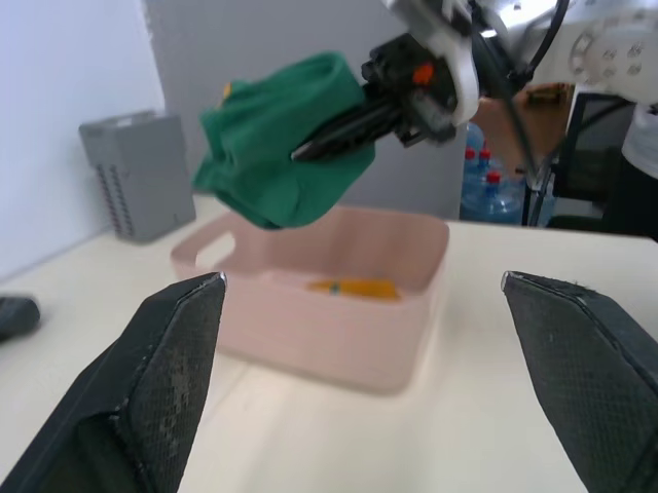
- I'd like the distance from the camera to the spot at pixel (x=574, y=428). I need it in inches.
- The spot at pixel (x=574, y=428) sits about 2.9 in away.
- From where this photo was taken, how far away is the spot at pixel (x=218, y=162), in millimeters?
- 262 mm.
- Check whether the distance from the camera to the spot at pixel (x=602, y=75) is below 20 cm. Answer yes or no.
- No
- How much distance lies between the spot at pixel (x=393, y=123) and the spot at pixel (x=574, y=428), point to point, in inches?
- Somewhere around 8.8 in.
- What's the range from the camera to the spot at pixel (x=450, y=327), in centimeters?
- About 40.1 cm.
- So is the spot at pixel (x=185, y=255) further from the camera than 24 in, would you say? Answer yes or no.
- No
